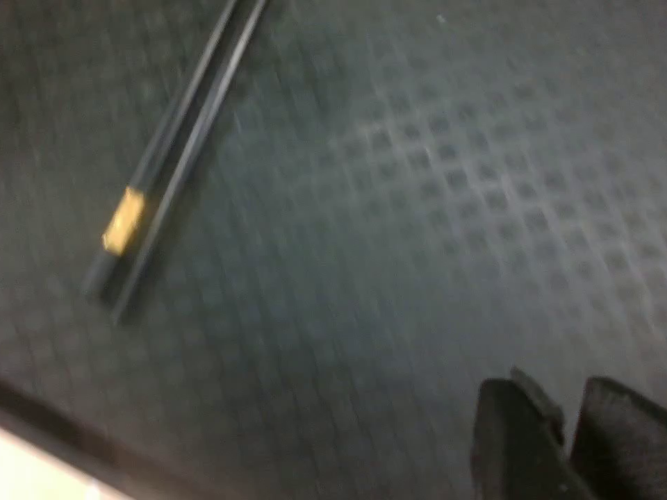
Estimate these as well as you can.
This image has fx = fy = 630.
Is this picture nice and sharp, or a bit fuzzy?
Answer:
It's rather fuzzy, with soft edges throughout.
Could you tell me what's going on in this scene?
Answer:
Two thin, dark sticks lie side by side on a dark surface with a grid-like texture, and one has a yellowish band near its end. Dark gripper fingers show at the lower right, and a bright patch lies beyond a dark edge at the lower left.
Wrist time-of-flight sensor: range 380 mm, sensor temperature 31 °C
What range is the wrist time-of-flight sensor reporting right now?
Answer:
380 mm
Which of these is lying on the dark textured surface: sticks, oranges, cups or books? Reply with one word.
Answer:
Sticks
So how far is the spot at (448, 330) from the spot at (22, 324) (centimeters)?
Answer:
15.3
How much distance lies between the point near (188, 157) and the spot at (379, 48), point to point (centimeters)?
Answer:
7.9
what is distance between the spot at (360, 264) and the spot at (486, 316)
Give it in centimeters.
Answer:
4.8
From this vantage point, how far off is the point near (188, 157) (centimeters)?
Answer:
22.6
